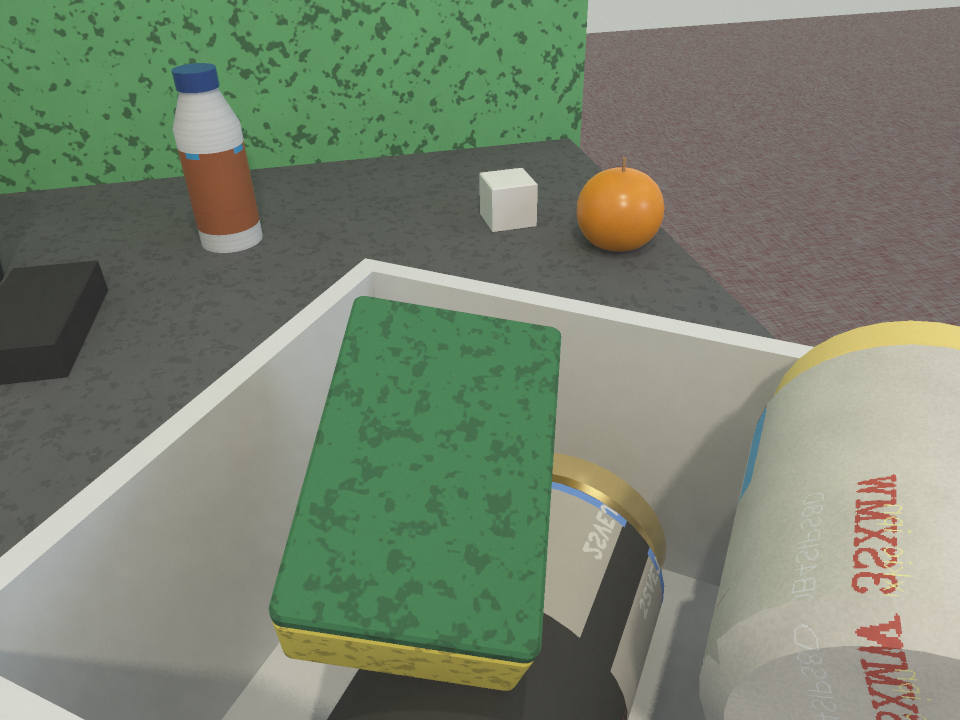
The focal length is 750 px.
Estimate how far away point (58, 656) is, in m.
0.193
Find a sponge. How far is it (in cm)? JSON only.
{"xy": [426, 500], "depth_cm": 18.2}
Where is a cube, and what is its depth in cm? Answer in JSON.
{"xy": [508, 199], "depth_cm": 59.1}
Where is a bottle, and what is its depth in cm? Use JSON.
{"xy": [214, 162], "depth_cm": 54.4}
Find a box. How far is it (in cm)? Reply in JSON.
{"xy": [47, 318], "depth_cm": 45.8}
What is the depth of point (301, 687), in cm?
27.9
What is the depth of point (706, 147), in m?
2.840
